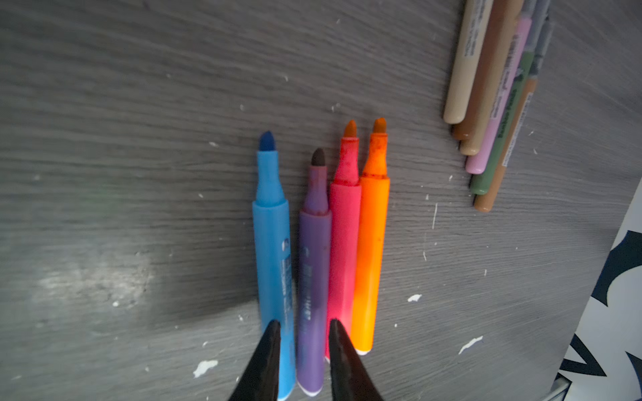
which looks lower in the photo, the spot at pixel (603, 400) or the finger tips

In the photo, the spot at pixel (603, 400) appears lower than the finger tips.

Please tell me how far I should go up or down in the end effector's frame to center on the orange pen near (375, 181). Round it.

It's 5cm up in the gripper's frame.

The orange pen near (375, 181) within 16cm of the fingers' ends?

yes

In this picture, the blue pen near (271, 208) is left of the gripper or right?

Left, as far as I can tell.

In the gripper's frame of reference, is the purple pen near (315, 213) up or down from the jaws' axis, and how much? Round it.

Move 4cm up.

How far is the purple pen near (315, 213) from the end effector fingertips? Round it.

The gap is 5cm.

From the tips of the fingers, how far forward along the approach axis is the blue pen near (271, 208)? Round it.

About 1cm, forward only.

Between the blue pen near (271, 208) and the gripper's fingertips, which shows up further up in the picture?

The blue pen near (271, 208) is further up in the picture.

